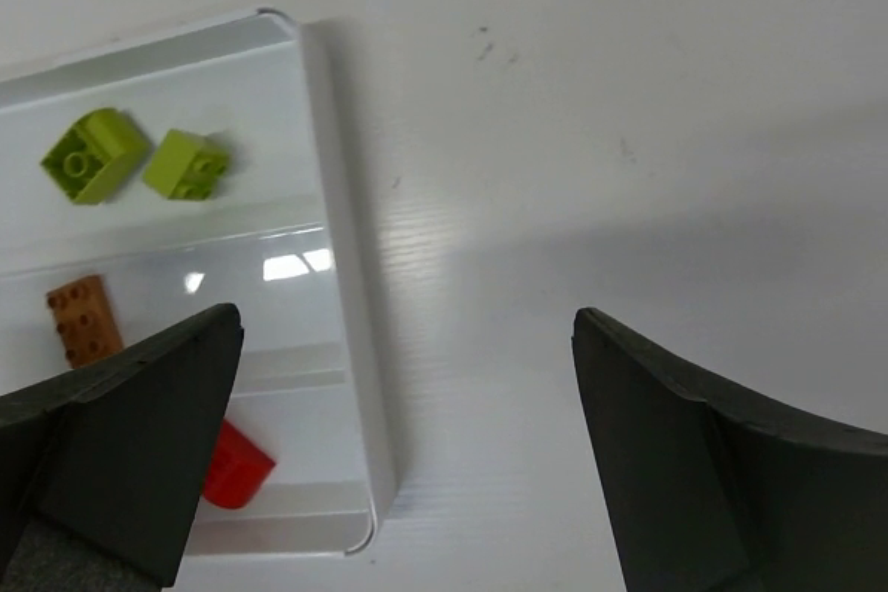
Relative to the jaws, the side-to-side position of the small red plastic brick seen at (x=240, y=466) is 9.4 centimeters left.
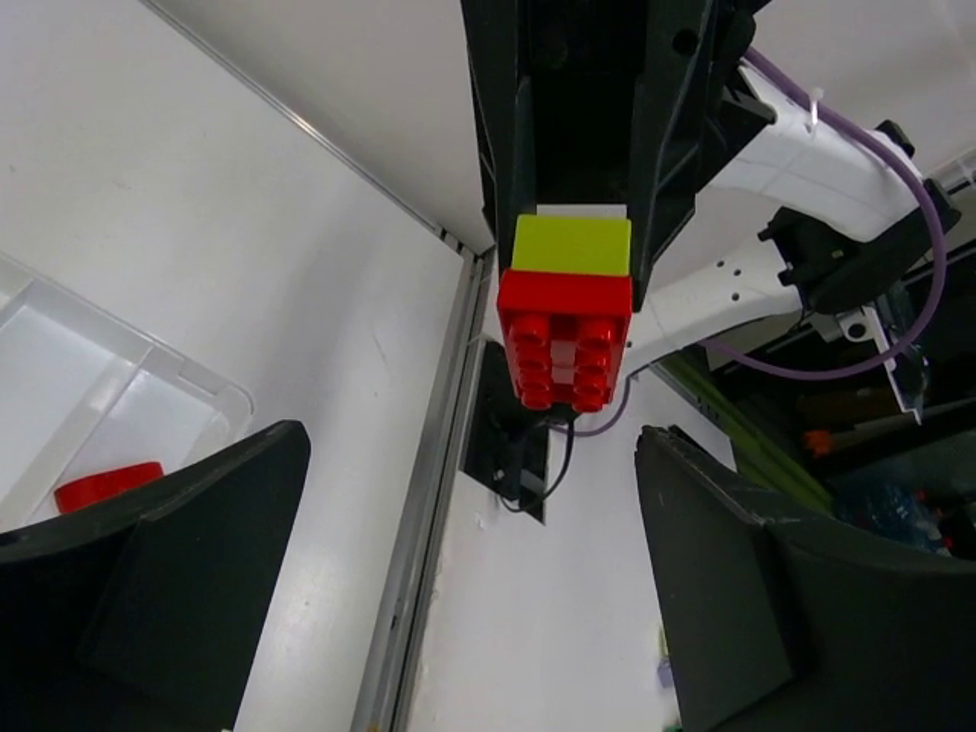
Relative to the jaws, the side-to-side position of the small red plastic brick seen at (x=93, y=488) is 23.6 centimeters left.
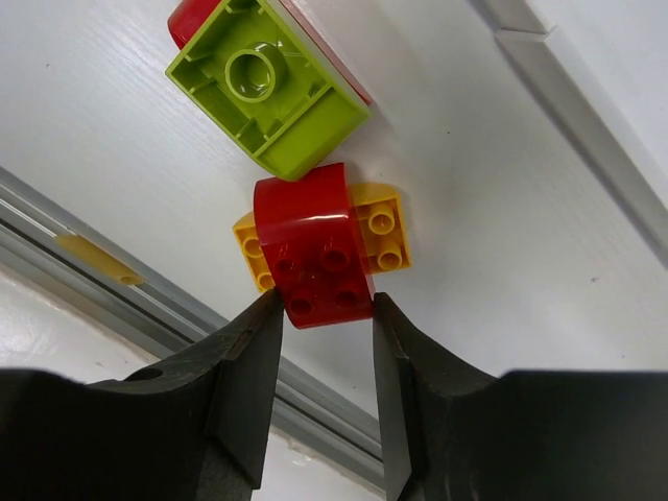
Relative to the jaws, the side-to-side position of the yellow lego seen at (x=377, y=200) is 1.7 centimeters right.
